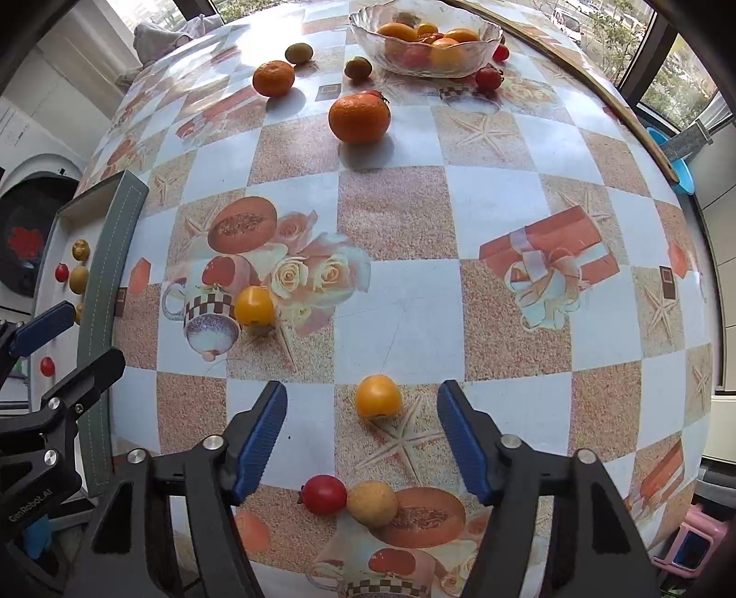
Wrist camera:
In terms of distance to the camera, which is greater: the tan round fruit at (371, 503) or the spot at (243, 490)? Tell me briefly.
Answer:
That would be the tan round fruit at (371, 503).
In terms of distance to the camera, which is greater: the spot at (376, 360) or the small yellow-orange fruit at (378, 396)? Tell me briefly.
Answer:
That would be the spot at (376, 360).
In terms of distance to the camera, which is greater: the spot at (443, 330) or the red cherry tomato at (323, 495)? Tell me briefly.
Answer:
That would be the spot at (443, 330).
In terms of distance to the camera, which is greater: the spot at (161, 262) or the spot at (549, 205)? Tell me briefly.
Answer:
That would be the spot at (161, 262).
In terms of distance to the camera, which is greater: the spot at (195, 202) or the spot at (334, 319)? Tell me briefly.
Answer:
That would be the spot at (195, 202).
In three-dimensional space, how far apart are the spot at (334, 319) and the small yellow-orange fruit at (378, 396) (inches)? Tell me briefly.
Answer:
Looks like 1.9 in.
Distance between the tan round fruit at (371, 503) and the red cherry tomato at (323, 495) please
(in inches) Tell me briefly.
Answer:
The distance is about 0.9 in.
